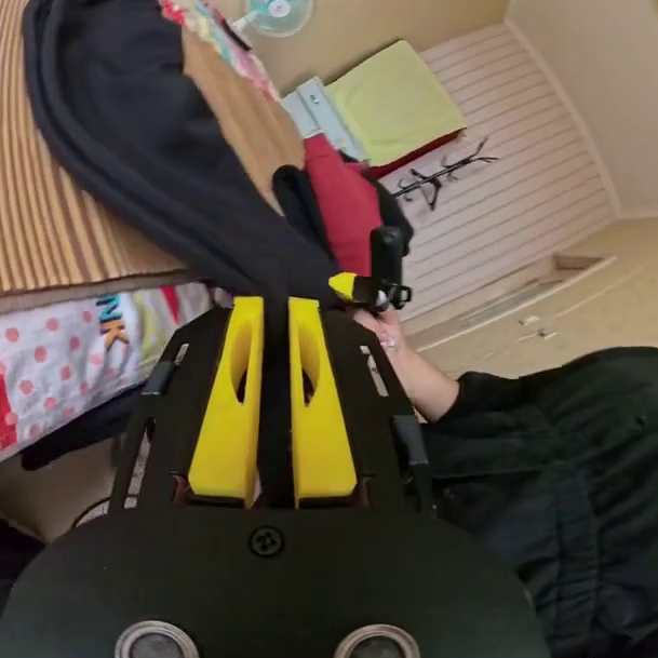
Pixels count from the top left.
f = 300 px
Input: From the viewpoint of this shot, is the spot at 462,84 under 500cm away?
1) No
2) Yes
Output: 2
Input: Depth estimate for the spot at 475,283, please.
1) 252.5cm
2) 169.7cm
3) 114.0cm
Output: 1
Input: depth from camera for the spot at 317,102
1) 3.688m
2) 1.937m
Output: 2
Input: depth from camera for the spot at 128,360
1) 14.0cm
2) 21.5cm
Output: 2
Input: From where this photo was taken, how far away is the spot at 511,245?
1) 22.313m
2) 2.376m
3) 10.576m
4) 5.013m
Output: 2
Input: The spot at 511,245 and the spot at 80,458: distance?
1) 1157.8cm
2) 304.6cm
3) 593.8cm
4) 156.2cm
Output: 2
